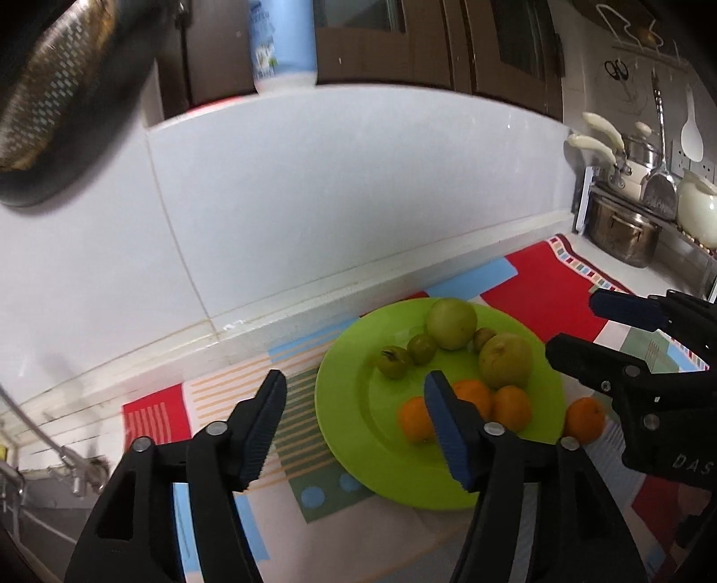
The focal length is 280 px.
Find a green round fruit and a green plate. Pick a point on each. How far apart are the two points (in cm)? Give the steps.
Green round fruit: at (451, 320), depth ≈ 23.7 cm
Green plate: at (359, 403), depth ≈ 21.3 cm
Offset across the image ≈ 10.6 cm
Depth offset = 23.7 − 21.3 = 2.4 cm
Distance = √(offset across the image² + depth offset²) = √(10.6² + 2.4²) = 10.9 cm
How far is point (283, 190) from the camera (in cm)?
21.4
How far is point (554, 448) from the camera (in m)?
0.06
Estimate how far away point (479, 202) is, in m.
0.32
